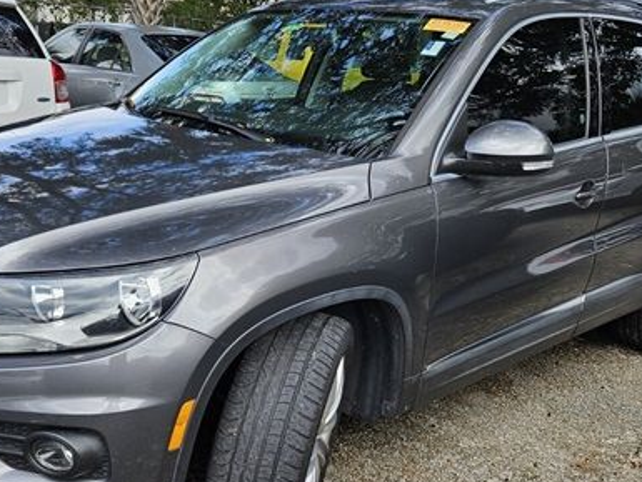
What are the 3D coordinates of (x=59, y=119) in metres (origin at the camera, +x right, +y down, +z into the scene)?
(-1.01, -0.47, 3.17)

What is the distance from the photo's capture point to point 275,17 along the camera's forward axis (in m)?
3.51

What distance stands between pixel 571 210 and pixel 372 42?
976 millimetres

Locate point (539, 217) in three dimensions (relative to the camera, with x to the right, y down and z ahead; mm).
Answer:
(777, -82, 3033)

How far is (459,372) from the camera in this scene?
2900 mm

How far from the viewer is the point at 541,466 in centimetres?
316

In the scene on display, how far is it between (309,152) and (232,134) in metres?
0.35

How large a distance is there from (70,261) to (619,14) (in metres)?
2.73

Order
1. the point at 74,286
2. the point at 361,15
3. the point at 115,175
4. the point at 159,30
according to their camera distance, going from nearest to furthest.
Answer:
1. the point at 74,286
2. the point at 115,175
3. the point at 361,15
4. the point at 159,30

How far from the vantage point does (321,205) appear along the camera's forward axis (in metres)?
2.33

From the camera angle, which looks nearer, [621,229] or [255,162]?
[255,162]

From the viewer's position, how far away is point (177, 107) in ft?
10.4

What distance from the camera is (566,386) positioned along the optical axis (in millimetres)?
3906

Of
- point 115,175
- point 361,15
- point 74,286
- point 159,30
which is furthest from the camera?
point 159,30

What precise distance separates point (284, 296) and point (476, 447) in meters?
1.44

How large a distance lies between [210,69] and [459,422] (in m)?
1.77

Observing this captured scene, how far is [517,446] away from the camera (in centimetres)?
329

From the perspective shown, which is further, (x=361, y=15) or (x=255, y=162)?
(x=361, y=15)

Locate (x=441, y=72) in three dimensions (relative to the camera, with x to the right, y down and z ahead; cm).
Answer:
(39, -56, 280)

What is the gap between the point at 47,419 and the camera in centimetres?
191

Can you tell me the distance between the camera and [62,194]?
89.6 inches

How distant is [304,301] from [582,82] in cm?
173

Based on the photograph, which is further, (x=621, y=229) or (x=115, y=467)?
(x=621, y=229)
